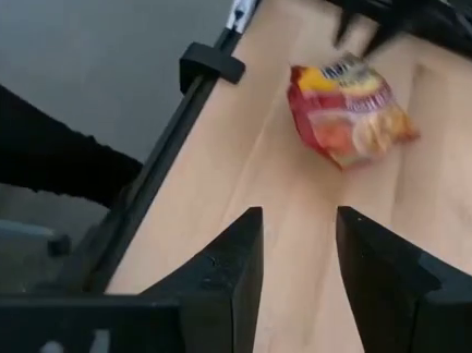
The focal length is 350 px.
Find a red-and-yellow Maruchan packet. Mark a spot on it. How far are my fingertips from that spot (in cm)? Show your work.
Where the fingertips would meet: at (304, 219), depth ≈ 10.9 cm
Red-and-yellow Maruchan packet: at (351, 119), depth ≈ 29.5 cm
Ahead = object depth − fingertip depth = 29.5 − 10.9 = 18.6 cm
Right of the fingertips ≈ 5.8 cm
Down from the fingertips ≈ -5.2 cm
Distance = √(ahead² + right² + down²) = √(18.6² + 5.8² + (-5.2)²) = 20.2 cm
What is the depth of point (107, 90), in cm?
122.4
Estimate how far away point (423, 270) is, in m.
0.07
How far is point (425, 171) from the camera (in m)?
0.35
